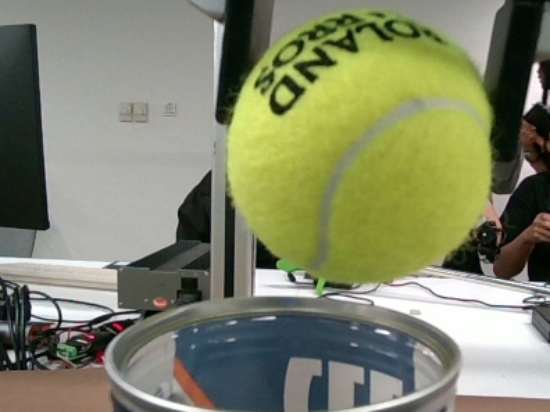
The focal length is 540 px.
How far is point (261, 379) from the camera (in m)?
0.14
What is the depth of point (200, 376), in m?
0.14
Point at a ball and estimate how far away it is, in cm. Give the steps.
Pixel: (360, 150)
Edge pixels: (359, 10), (359, 282)
Apparent size = 282 - 10 = 272 px
Actual size ~ 6.7 cm
Distance from the camera = focal length * actual size / apparent size = 540 * 6.7 / 272 = 13.3 cm
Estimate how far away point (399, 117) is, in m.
0.12
